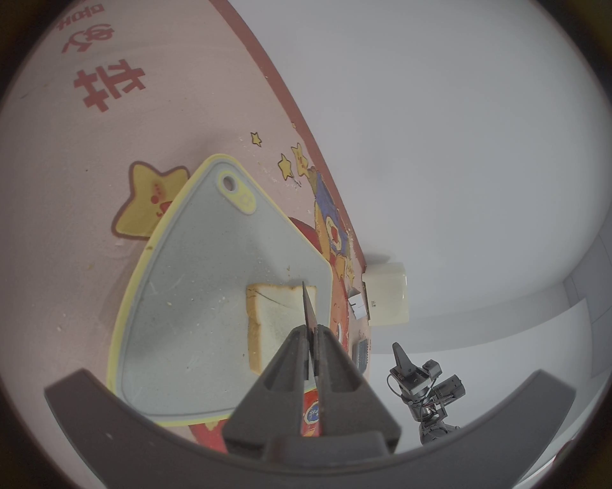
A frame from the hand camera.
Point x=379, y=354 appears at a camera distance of 104.0 cm.
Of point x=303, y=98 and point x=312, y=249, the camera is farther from point x=303, y=98.
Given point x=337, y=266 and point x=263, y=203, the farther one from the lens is point x=337, y=266.
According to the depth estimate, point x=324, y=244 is 29.8 cm from the camera.
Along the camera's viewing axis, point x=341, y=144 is 36.3 cm out.
